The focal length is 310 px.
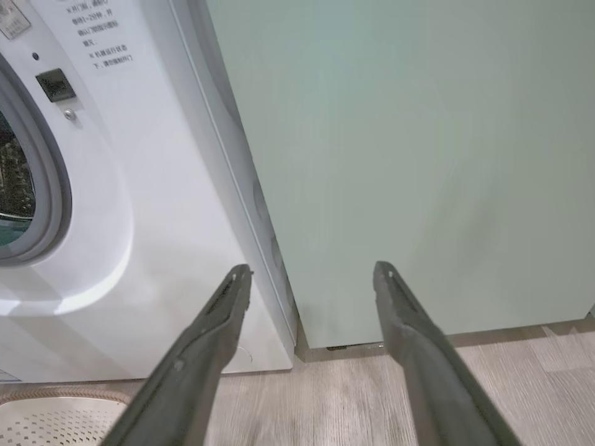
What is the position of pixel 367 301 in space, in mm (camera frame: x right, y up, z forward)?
(89, -101, 385)

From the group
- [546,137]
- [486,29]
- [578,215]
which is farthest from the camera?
[578,215]

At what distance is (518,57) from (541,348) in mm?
493

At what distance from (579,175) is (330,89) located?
25.0 centimetres

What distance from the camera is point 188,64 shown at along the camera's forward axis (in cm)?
22.0

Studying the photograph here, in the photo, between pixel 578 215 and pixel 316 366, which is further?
pixel 316 366

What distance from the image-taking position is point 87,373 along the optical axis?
524mm

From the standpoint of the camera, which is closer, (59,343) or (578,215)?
(578,215)

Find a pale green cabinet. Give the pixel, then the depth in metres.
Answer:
[439, 155], 0.254 metres

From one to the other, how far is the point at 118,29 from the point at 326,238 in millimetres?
236

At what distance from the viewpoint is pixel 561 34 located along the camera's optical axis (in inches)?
7.66

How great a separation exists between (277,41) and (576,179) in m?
0.295

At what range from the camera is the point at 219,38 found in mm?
200

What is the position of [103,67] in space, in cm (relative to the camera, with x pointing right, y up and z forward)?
(-13.3, 10.7, 20.8)

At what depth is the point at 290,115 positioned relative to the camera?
0.765 ft

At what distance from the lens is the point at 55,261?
1.216 feet

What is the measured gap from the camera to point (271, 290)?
392 millimetres

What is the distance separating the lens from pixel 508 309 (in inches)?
15.75
